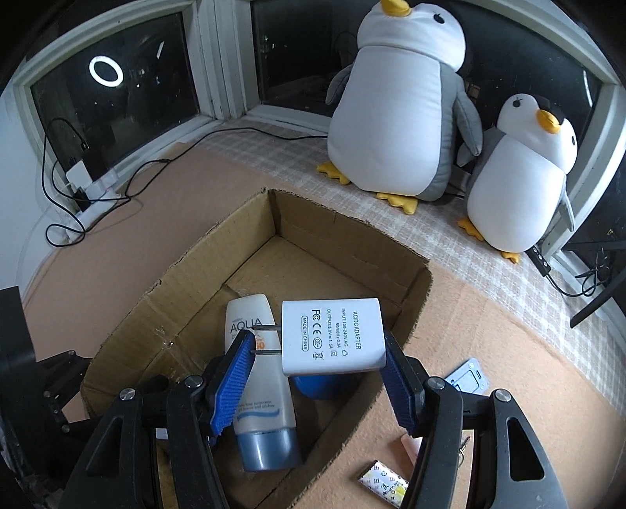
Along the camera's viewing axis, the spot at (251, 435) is 12.7 cm out.
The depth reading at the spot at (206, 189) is 31.6 cm.
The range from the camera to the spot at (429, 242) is 26.1 cm.
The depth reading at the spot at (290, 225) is 23.7 cm.
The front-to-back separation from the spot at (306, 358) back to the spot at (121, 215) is 20.4 cm.
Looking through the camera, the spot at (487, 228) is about 23.8 cm away.
